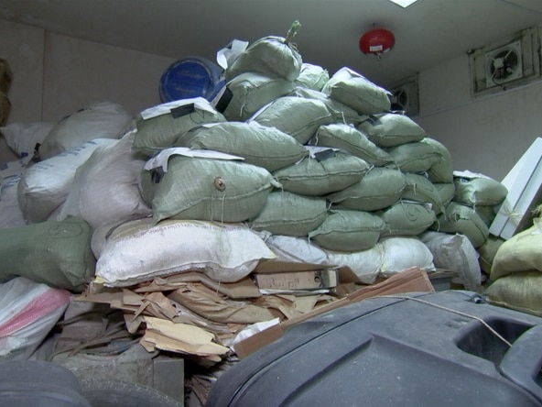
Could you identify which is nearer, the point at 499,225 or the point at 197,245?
the point at 197,245

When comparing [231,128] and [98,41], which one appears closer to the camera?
[231,128]

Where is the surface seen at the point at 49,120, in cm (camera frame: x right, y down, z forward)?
(-174, -65, 302)

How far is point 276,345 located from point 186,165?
2.38 feet

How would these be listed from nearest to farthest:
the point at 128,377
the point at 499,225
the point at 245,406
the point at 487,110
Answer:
the point at 245,406
the point at 128,377
the point at 499,225
the point at 487,110

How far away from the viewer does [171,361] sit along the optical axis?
1048 mm

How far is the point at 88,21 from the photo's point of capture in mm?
2797

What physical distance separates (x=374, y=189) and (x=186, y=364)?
3.31ft

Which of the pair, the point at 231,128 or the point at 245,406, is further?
the point at 231,128

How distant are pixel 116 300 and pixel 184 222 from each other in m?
0.30

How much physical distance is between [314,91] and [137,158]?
2.90ft

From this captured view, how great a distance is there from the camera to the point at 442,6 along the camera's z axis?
8.34 feet

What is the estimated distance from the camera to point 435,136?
3471mm

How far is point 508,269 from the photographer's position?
161 centimetres

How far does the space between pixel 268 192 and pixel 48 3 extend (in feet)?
7.59

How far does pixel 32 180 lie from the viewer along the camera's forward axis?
5.24ft

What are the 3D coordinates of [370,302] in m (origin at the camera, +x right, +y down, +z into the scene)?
(0.20, 0.20, 0.77)

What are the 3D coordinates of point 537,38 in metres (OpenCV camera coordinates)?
(1.93, -1.20, 2.74)

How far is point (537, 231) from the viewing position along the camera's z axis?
5.19 ft

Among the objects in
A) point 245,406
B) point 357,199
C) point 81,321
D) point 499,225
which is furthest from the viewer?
point 499,225

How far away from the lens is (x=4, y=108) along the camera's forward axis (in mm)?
2708

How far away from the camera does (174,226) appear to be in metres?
1.17

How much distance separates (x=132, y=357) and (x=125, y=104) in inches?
105
